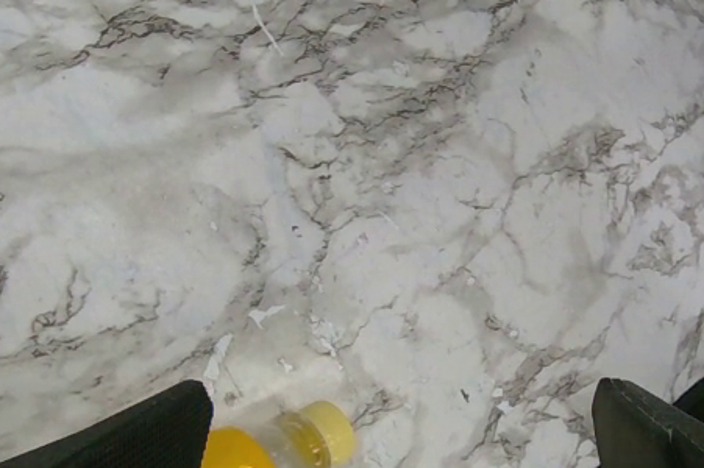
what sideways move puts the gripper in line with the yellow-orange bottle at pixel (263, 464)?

5.5 cm left

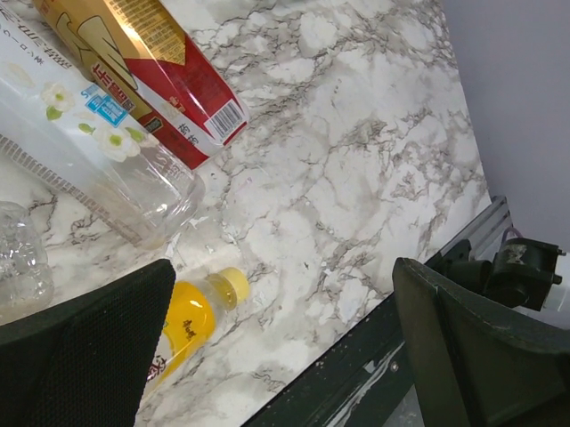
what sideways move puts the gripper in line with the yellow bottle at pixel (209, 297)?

6.0 cm left

